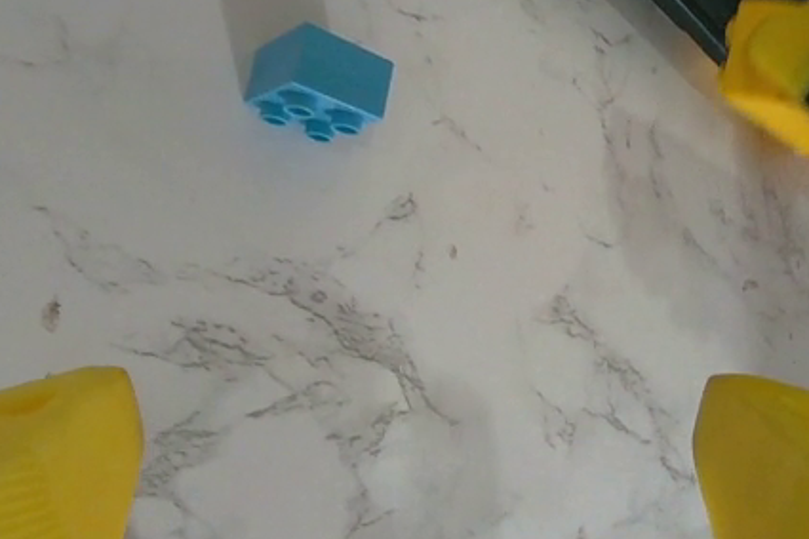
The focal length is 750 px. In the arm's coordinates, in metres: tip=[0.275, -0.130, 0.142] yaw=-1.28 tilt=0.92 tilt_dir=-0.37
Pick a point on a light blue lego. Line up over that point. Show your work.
Light blue lego: pixel (318, 80)
Spot straight below the gripper: (110, 347)
Offset right in the picture ≈ 0.042 m
Offset up in the picture ≈ 0.074 m
Picture right, in the arm's axes = (cos(yaw), sin(yaw)) = (cos(-1.28), sin(-1.28)) = (0.287, -0.958)
Picture up, in the arm's axes = (-sin(yaw), cos(yaw)) = (0.958, 0.287)
Move = offset right × picture right + offset up × picture up = 0.042 × (0.287, -0.958) + 0.074 × (0.958, 0.287) = (0.083, -0.019) m
Target = tip + move = (0.275, -0.130) + (0.083, -0.019) = (0.358, -0.149) m
Length of the move = √(0.083² + (-0.019)²) = 0.085 m
Lined up already (within 0.02 m)? 0.085 ≥ 0.02, so no
